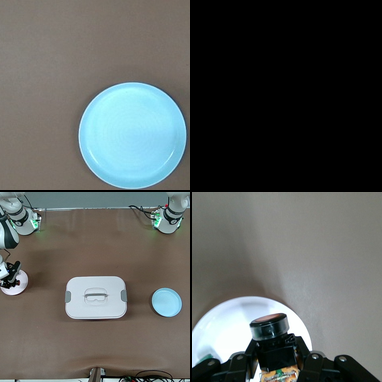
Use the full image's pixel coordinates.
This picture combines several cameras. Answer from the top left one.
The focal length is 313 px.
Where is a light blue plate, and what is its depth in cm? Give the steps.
Position in the image: (132, 136)
Opposite edges: (78, 135), (186, 135)
Size in the image = 186 - 78 = 108 px
Real size ≈ 18.7 cm
Distance from the camera = focal length * real size / size in the image = 313 * 18.7 / 108 = 54.2 cm
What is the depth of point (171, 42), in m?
0.550
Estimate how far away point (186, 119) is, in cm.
55.7
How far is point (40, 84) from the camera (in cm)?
55.4
